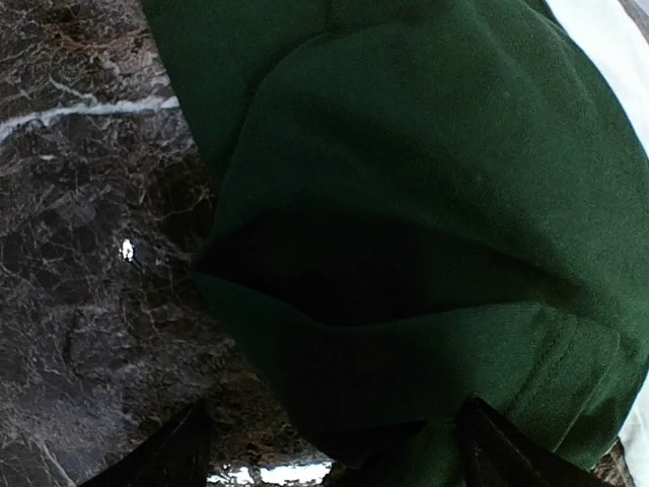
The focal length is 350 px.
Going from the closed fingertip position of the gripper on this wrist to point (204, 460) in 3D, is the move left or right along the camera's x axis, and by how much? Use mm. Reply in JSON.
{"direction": "left", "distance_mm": 36}

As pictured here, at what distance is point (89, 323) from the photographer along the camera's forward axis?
0.091 metres

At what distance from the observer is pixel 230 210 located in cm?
9.8

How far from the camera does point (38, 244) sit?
0.290ft

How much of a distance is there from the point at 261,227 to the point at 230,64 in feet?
0.190

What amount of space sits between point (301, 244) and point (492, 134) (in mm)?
65

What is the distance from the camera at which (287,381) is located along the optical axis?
0.093 m

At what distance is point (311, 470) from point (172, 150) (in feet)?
0.387

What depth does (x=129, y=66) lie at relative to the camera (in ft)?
0.326

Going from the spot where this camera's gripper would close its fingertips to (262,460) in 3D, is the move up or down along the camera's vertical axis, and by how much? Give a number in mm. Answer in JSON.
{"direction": "down", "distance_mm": 20}

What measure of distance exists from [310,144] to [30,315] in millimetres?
107

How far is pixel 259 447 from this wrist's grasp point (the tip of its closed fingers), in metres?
0.028

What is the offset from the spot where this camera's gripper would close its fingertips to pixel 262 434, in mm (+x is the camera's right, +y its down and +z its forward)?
(-21, 9, 9)

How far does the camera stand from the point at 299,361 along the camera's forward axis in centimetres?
9.1

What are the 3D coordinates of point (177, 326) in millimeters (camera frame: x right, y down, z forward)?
(-43, 26, 99)

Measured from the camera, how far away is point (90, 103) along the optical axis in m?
0.095

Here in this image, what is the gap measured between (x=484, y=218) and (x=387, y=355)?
0.049 metres

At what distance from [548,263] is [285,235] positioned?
84mm

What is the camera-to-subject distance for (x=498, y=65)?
0.089 metres

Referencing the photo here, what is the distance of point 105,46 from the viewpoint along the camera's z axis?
9.7 centimetres

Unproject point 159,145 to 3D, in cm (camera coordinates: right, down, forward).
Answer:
(-5.1, -3.1, 10.1)

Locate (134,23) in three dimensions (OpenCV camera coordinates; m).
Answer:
(-0.070, -0.082, 0.100)
